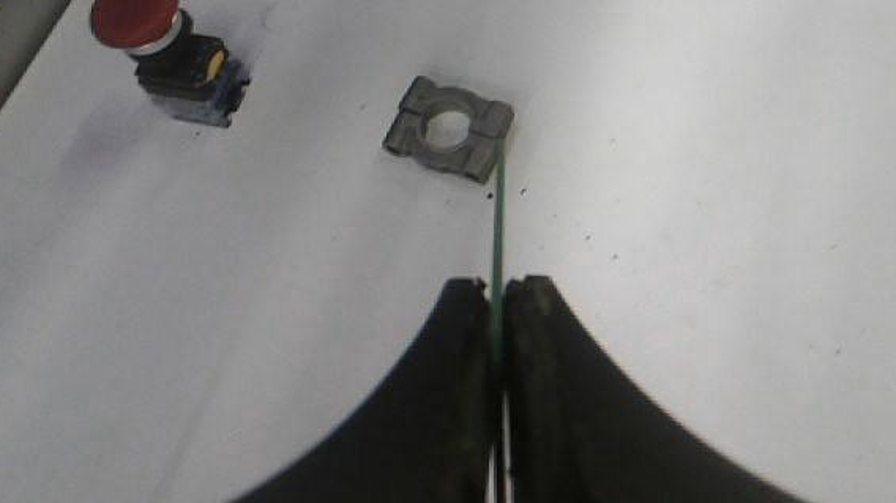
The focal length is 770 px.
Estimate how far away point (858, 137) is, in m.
0.333
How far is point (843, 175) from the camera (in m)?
0.326
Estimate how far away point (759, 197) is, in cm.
32.7
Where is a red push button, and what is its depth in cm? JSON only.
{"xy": [134, 8], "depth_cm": 32.7}
